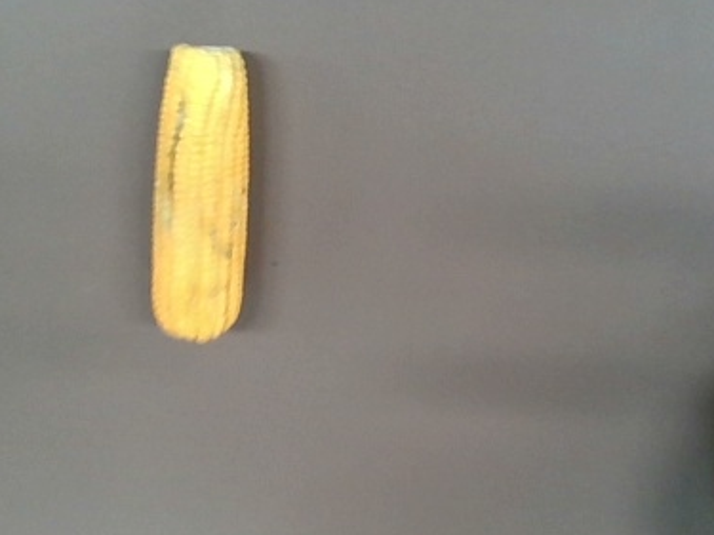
How long is the yellow corn in reality?
Answer:
~15.1 centimetres
How much jaw opening does the yellow corn require?
Answer:
~4.7 centimetres
What's the depth of the yellow corn in this frame?
Answer:
~37.2 centimetres
